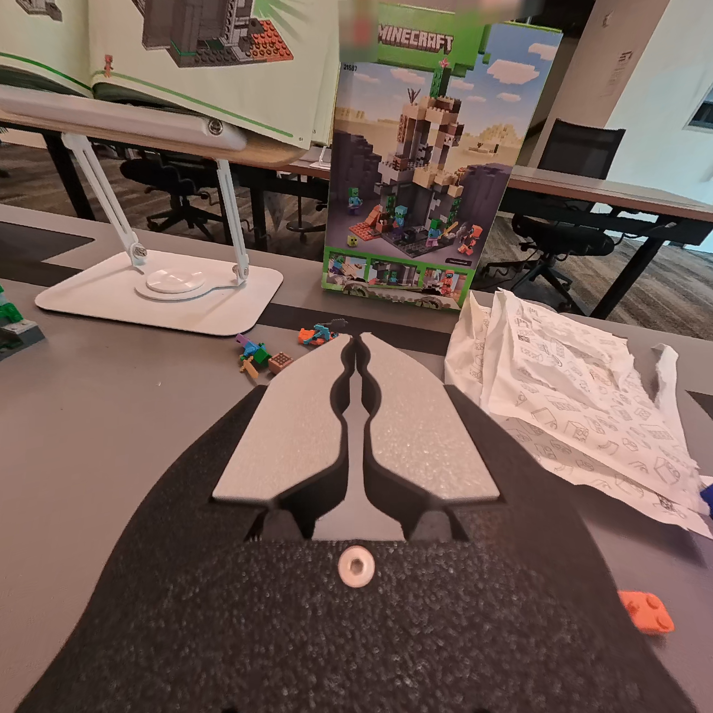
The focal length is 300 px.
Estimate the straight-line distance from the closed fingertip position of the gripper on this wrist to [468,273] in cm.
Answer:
28.6

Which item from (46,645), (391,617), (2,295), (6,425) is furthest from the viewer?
(2,295)

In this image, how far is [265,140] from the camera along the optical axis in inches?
9.67

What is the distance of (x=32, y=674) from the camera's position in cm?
12.4

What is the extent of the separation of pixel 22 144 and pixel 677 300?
7.444m

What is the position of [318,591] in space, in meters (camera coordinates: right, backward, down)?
(-0.006, -0.047, 0.037)

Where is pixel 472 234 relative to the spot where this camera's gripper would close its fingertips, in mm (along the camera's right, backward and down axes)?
(136, -205, -134)

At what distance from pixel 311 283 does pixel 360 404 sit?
22.7 centimetres

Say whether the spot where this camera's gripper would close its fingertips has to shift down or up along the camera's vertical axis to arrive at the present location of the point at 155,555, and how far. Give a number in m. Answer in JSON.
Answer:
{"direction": "down", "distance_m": 0.045}

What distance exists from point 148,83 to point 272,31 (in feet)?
0.316

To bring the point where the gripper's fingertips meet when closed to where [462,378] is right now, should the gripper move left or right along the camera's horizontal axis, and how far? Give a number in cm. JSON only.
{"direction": "right", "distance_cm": 9.1}

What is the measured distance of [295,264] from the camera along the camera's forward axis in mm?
462

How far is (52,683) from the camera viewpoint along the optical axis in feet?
0.135

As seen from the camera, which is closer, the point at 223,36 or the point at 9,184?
the point at 223,36

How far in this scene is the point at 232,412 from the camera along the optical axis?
8.6cm

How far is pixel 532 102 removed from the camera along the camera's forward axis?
28.0 cm

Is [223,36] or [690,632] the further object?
[223,36]

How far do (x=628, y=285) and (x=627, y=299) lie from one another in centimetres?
86.4

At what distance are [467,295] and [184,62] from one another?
0.346 meters

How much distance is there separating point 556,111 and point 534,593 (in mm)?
6081

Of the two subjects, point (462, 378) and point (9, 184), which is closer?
point (462, 378)

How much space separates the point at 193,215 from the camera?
7.046ft

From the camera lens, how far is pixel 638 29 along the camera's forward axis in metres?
3.046

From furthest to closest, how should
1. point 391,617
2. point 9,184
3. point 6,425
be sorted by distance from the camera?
point 9,184, point 6,425, point 391,617

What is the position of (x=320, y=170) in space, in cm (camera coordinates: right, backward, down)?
(-15.8, -132.1, -82.2)

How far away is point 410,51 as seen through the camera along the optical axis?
0.268 m

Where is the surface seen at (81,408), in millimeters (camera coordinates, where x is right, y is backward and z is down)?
(-205, -223, 39)
